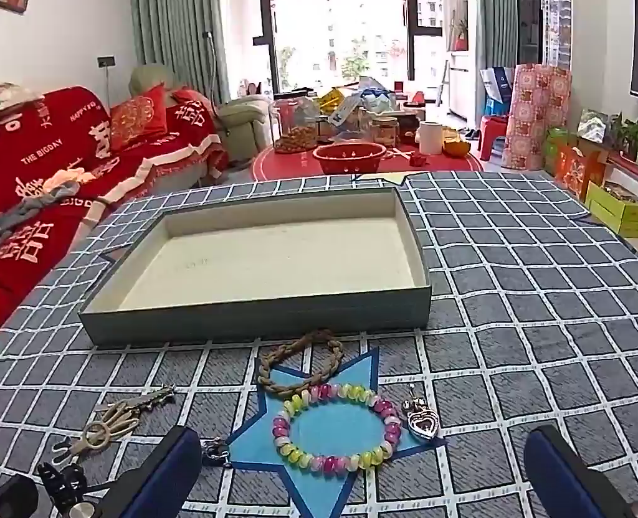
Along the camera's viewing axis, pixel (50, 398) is 24.4 centimetres out.
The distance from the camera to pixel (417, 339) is 26.0 centimetres.
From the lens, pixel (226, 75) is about 316.9 centimetres away.
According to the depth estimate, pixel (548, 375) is 21.2 centimetres from the camera.
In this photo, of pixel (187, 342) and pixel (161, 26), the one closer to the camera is pixel (187, 342).
